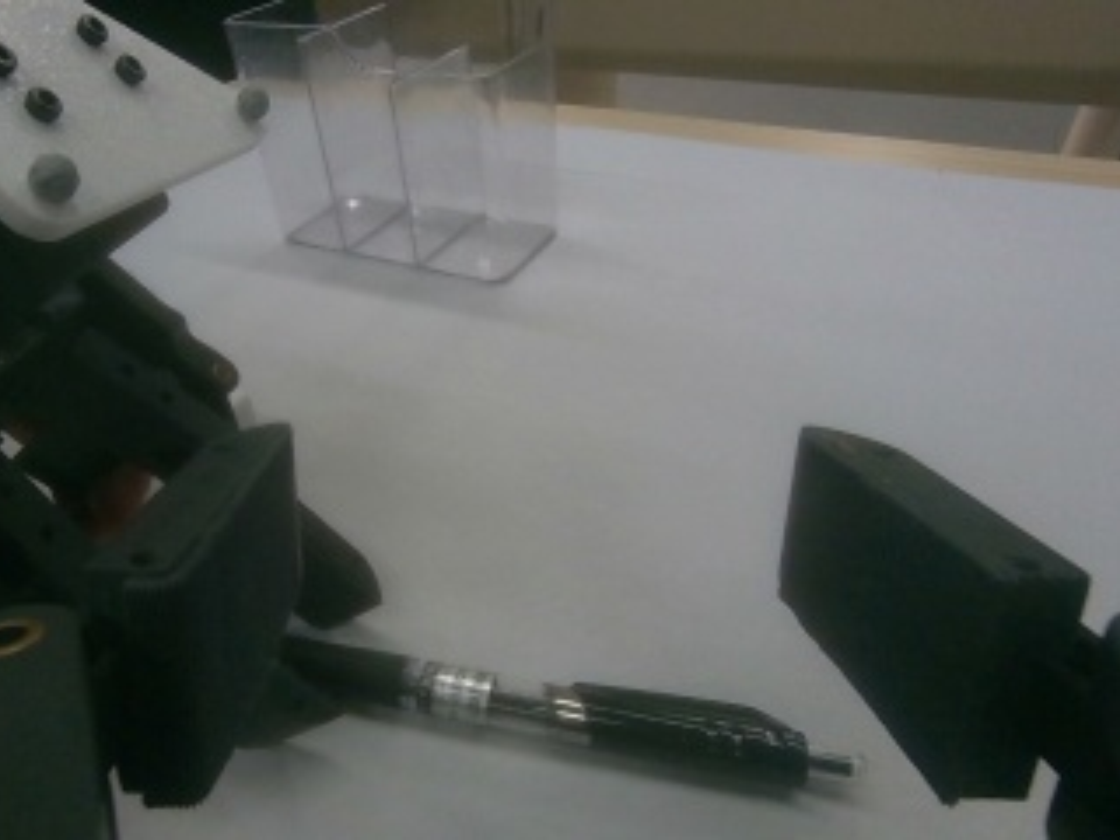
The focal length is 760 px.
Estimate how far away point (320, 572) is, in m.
0.184
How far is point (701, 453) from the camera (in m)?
0.235
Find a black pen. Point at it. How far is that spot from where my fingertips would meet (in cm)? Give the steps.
Where the fingertips would meet: at (531, 464), depth ~ 11.2 cm
Black pen: at (659, 726), depth ~ 16.0 cm
Forward = object depth - fingertip depth = 16.0 - 11.2 = 4.8 cm
Right of the fingertips ~ 3.1 cm
Down from the fingertips ~ 5.8 cm
Straight-line distance = sqrt(forward**2 + right**2 + down**2) = sqrt(4.8**2 + 3.1**2 + 5.8**2) = 8.1 cm
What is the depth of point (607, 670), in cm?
18.1
